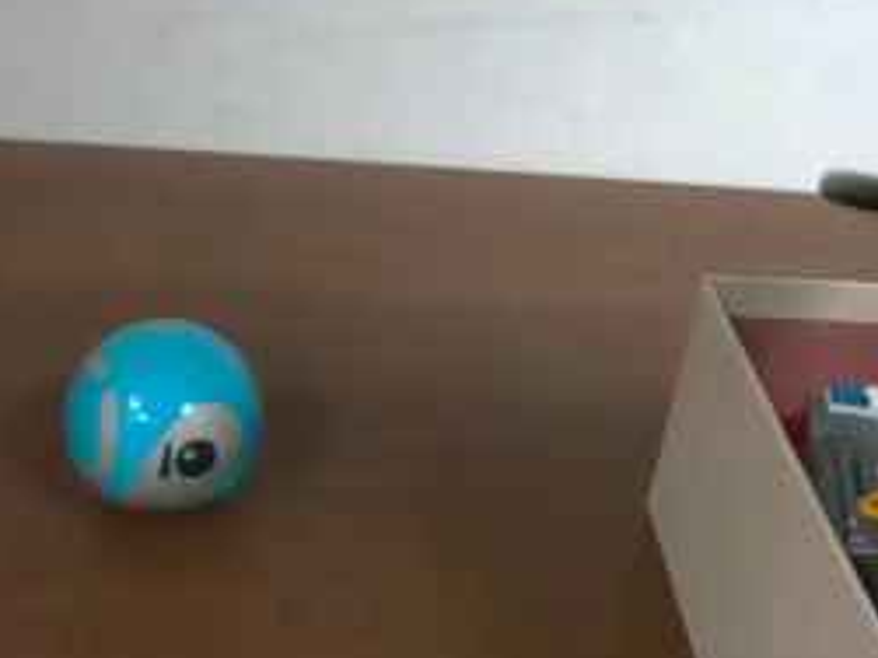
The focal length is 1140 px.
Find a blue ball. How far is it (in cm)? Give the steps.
Position in the image: (162, 397)
Edges: (64, 414), (260, 414)
Apparent size = 260 - 64 = 196 px
Real size ≈ 5.8 cm
Depth = focal length × real size / apparent size = 1140 × 5.8 / 196 = 33.7 cm
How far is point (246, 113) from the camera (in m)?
0.600
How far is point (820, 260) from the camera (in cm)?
58.6
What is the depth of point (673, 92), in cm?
62.2
